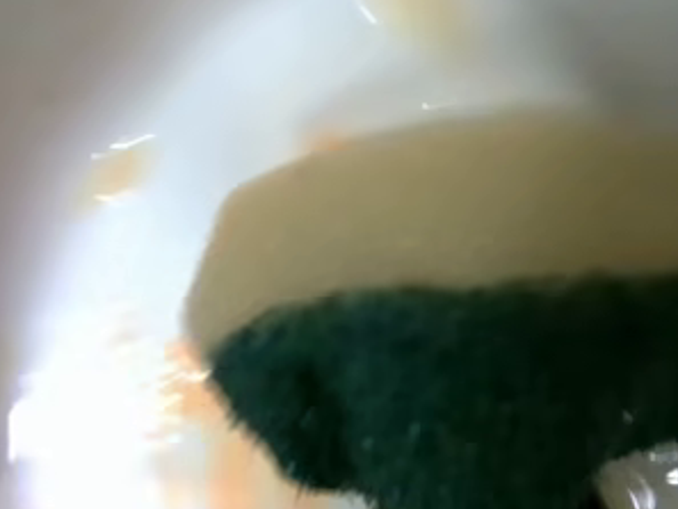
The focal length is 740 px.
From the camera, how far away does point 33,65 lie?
0.283ft

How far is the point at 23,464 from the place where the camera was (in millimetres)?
101

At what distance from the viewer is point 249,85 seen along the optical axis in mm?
85

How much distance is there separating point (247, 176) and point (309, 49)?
0.053ft

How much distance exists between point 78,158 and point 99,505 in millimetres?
43

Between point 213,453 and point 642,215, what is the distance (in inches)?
2.38

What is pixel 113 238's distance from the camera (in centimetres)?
9.3

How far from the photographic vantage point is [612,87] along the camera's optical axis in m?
0.081

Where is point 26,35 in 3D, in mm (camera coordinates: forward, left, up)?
(85, 32, 23)

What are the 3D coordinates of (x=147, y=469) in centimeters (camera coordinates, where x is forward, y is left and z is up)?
(10.0, 2.3, -2.6)

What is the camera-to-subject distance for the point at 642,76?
0.264ft

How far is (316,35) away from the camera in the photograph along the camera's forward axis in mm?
83

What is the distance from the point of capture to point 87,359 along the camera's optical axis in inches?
3.81

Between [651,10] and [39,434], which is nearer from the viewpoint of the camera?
[651,10]

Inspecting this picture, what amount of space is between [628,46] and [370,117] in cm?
3.1

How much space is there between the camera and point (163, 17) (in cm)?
8.4

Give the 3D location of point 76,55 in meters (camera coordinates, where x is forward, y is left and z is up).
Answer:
(0.086, 0.028, 0.022)
